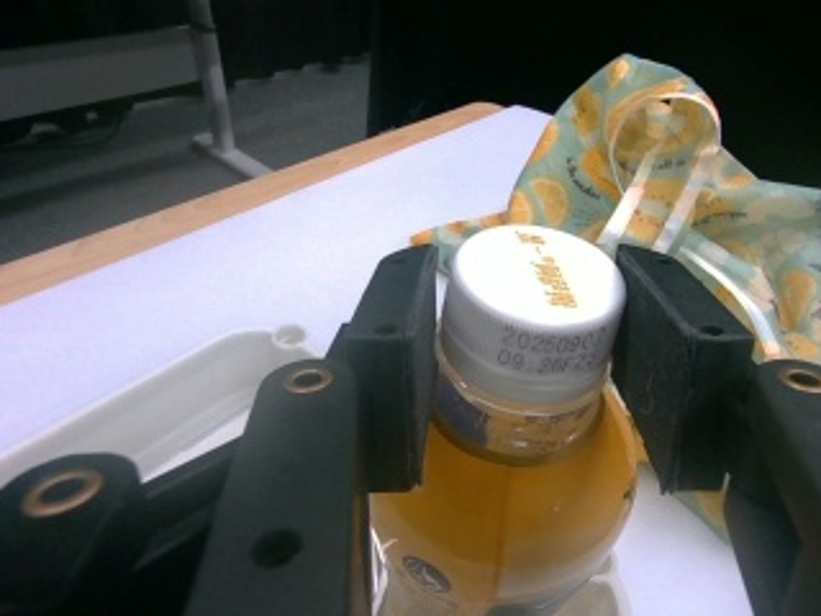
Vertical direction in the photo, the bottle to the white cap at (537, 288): up.
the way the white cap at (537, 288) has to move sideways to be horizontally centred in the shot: left.
